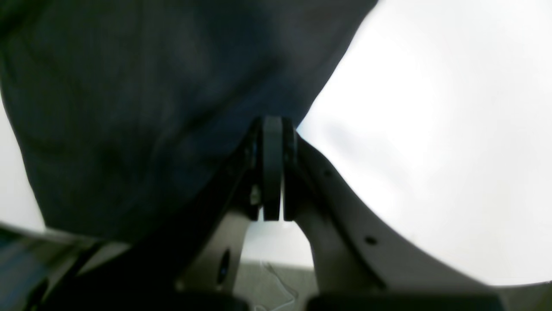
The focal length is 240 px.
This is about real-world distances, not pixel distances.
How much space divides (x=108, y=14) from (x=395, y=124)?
0.19 m

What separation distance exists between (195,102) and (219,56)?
0.03 m

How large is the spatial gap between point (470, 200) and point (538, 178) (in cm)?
4.7

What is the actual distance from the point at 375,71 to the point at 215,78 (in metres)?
0.10

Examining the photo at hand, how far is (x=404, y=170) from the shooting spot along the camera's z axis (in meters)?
0.16

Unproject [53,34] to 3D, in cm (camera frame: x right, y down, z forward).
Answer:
(-13.9, -7.5, 14.4)

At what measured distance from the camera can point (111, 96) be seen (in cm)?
15.3

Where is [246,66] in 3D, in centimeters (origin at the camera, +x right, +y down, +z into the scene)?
(-1.8, -5.3, 14.1)

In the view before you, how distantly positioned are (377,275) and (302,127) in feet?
0.38

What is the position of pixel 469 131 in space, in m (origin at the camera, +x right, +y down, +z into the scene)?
(0.125, -0.016, 0.153)

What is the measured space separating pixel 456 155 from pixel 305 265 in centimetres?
13.2

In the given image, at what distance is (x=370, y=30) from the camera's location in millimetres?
139

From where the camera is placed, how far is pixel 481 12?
0.437ft

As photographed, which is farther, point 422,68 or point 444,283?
point 422,68

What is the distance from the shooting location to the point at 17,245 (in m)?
0.18

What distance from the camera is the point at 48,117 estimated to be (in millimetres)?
157

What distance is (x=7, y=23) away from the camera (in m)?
0.14

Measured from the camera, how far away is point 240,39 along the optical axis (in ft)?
0.47

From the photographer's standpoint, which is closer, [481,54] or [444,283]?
[444,283]

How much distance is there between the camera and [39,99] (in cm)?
15.5
